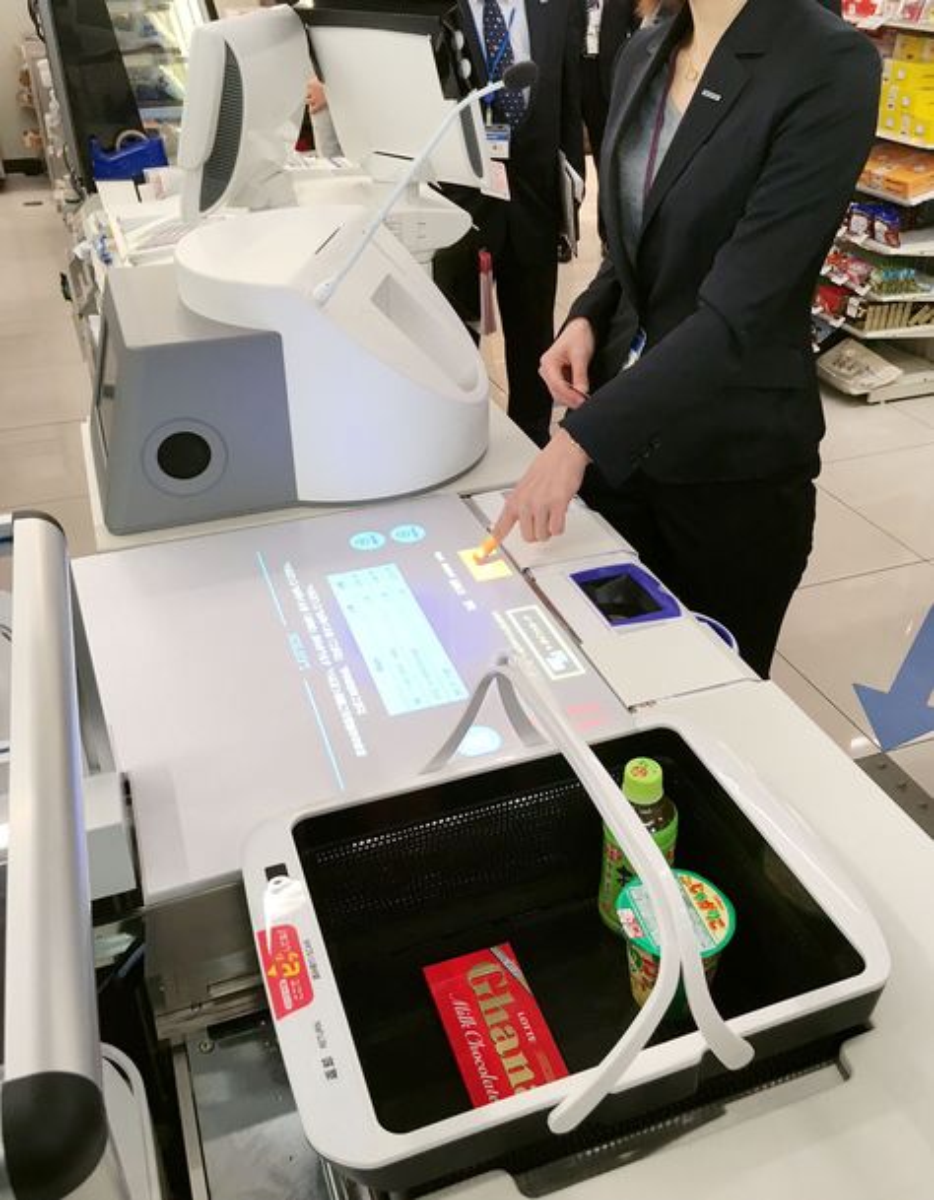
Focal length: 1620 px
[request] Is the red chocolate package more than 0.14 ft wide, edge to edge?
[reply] yes
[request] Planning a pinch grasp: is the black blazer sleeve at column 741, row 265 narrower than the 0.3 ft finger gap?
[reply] no
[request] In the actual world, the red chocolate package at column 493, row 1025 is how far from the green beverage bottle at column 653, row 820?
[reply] approximately 0.7 ft
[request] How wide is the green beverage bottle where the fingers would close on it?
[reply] approximately 0.2 ft
